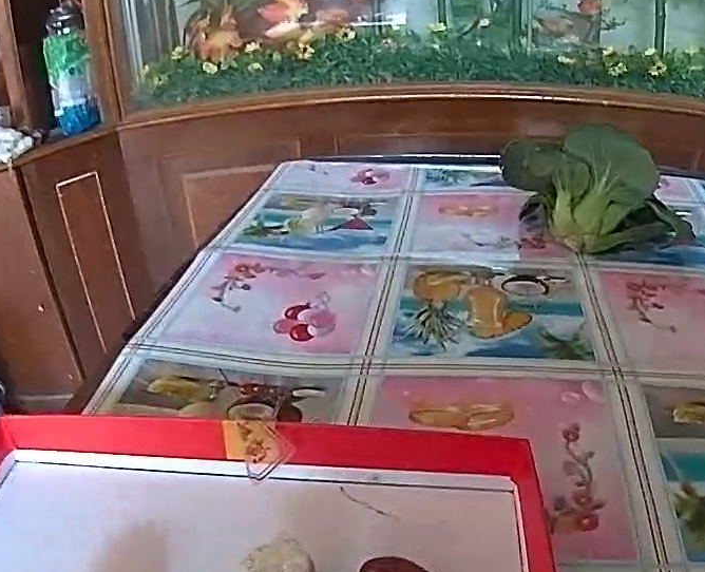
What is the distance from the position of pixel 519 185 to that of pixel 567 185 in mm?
51

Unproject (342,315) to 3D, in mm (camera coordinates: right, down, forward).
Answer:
(-6, 19, 420)

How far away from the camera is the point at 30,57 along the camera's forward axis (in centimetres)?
132.9

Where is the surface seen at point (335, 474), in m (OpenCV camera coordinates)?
(-0.008, 0.081, 0.274)

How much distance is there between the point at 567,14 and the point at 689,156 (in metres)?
0.395

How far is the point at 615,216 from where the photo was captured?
0.474 metres

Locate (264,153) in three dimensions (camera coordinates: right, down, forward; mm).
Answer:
(-187, -287, 1364)

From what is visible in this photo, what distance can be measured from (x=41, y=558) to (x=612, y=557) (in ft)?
0.791

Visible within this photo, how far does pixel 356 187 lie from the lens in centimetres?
64.2

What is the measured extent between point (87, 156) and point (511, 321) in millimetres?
1229

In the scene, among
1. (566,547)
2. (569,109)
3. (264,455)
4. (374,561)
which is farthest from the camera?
(569,109)

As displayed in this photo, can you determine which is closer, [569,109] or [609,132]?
[609,132]

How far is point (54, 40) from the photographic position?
4.100ft

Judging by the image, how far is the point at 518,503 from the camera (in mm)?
253

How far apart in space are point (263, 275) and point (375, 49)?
0.989 m

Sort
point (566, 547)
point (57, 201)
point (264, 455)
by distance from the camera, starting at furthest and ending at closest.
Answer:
point (57, 201) > point (264, 455) > point (566, 547)

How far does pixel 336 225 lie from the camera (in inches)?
21.89

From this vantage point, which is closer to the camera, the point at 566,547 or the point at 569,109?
the point at 566,547

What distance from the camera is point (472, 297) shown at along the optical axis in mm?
431

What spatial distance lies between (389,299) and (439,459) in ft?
0.598

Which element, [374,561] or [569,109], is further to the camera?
[569,109]

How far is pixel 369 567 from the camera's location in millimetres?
215

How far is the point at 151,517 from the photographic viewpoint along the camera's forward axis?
0.257 metres
